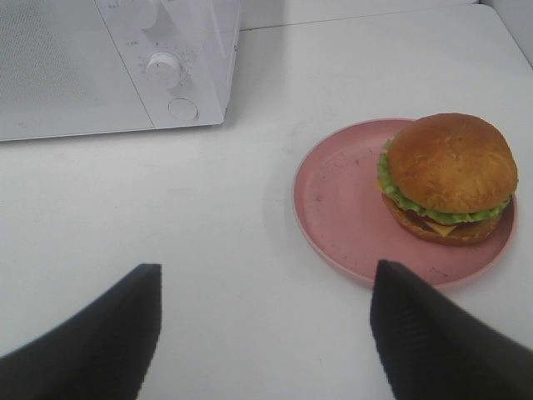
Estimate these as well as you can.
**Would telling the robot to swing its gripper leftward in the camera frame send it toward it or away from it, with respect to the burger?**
Away from it

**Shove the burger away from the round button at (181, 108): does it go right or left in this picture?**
Right

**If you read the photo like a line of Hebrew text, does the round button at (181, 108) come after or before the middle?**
After

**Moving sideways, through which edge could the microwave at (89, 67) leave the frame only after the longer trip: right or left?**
Right

